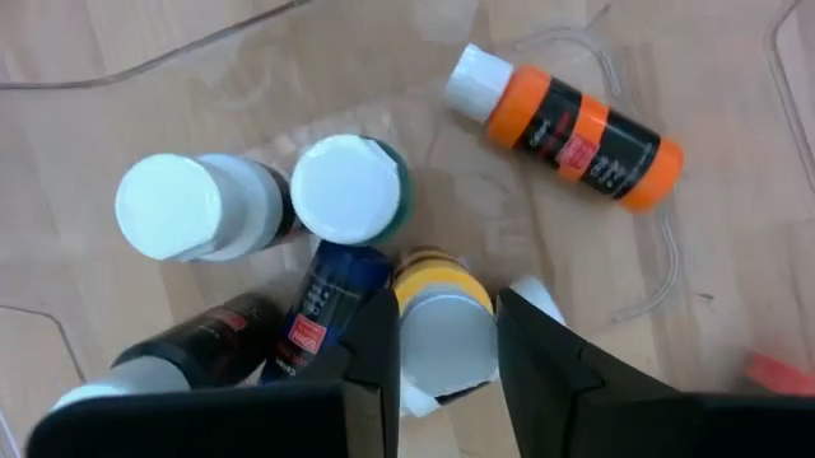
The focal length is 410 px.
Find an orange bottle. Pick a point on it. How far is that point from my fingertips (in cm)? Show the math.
Where the fingertips would meet: at (449, 305), depth ≈ 11.0 cm
Orange bottle: at (567, 120), depth ≈ 15.6 cm
Forward = object depth − fingertip depth = 15.6 − 11.0 = 4.6 cm
Right of the fingertips ≈ 4.9 cm
Down from the fingertips ≈ -6.2 cm
Distance = √(forward² + right² + down²) = √(4.6² + 4.9² + (-6.2)²) = 9.1 cm
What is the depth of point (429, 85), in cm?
18.6
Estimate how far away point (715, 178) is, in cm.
18.5
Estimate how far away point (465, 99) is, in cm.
17.1
